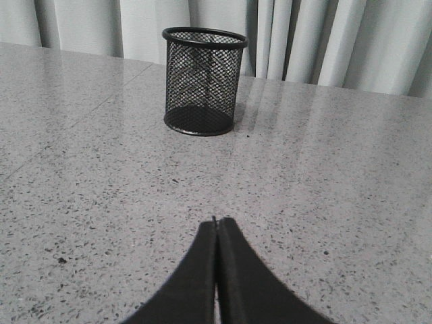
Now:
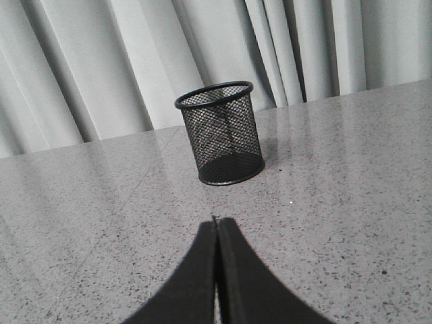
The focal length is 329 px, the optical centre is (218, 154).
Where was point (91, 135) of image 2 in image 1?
[52, 42]
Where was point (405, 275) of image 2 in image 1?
[344, 260]
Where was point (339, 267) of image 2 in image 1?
[285, 238]
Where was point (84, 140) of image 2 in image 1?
[43, 45]
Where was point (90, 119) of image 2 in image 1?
[54, 23]
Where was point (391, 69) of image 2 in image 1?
[370, 75]
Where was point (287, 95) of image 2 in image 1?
[269, 68]
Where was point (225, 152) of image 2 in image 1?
[198, 102]
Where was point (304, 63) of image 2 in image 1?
[296, 42]
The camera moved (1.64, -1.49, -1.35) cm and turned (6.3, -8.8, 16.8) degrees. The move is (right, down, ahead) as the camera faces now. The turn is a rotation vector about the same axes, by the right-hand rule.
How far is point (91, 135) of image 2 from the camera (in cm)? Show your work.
Match in image 1: (52, 42)
Lens distortion: small
Without the rotation = (52, 42) rotated by (-6.3, 8.8, -16.8) degrees = (96, 127)
Disparity in y = 127 - 135 = -8 px, too small to triangulate
Depth: about 71.6 cm
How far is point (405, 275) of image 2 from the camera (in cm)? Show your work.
Match in image 1: (344, 260)
Lens distortion: small
Without the rotation = (344, 260) rotated by (-6.3, 8.8, -16.8) degrees = (447, 257)
Disparity in x = 447 - 405 = 42 px
Pixels from centre = 447 - 218 = 229 px
Depth = (focal length * move right - pixels from centre * move ahead) / disparity = (329 * 1.64 - 229 * (-1.35)) / 42 = (539.56 - (-309.15)) / 42 = 848.71 / 42 = 20.2 cm
